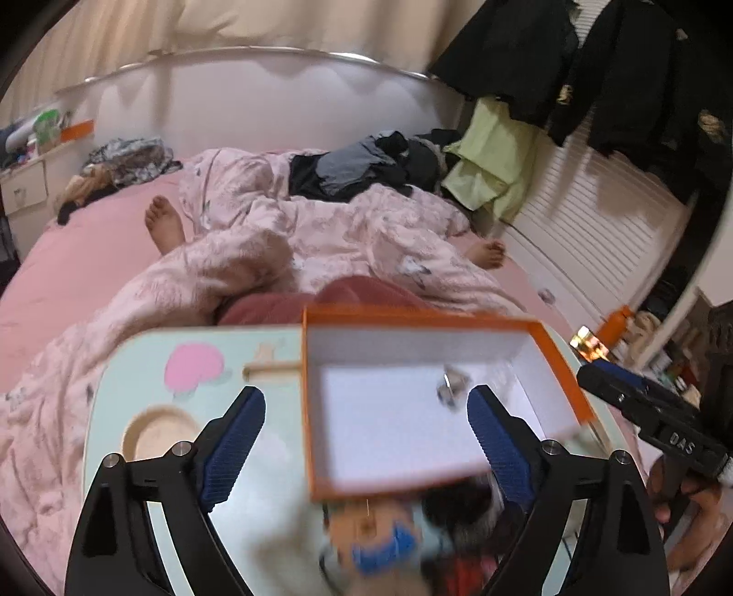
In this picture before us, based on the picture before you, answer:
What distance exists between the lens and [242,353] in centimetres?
23.4

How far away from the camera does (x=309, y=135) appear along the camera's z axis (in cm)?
107.0

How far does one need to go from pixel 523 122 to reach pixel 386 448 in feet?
3.56

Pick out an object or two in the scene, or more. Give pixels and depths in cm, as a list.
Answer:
- pink quilt [320,229]: 64.4 cm
- orange box [563,367]: 21.9 cm
- pale green lap table [183,349]: 21.8 cm

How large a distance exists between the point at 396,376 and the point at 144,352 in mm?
241

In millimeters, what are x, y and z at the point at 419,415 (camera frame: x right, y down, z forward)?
(46, 88, 228)

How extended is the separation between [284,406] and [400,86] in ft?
4.59

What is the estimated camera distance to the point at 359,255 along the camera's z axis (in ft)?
2.15

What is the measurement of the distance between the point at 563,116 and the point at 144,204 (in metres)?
1.33

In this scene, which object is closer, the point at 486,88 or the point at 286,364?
the point at 286,364

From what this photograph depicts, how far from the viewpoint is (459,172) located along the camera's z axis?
1.01m

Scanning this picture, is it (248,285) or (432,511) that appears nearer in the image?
(432,511)

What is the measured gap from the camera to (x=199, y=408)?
0.19m

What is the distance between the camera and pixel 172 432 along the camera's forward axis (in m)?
0.17

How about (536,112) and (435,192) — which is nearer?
(536,112)

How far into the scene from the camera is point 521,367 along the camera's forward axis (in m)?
0.27

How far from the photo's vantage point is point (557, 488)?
0.159ft

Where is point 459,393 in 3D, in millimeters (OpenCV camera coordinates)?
(89, 77, 251)
